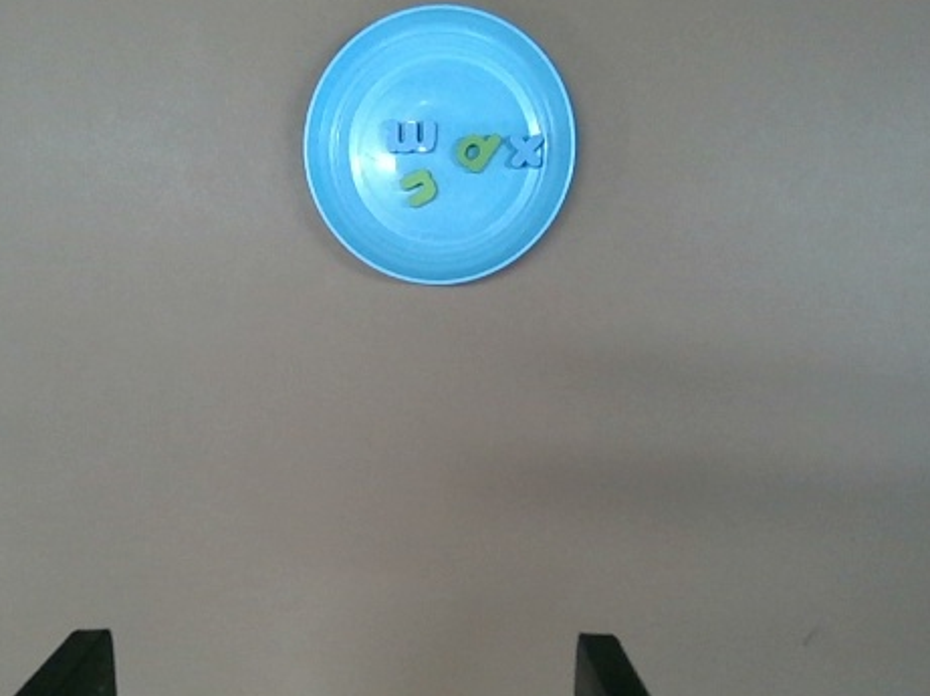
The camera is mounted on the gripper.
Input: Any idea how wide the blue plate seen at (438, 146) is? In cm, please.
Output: I'd estimate 19.7 centimeters.
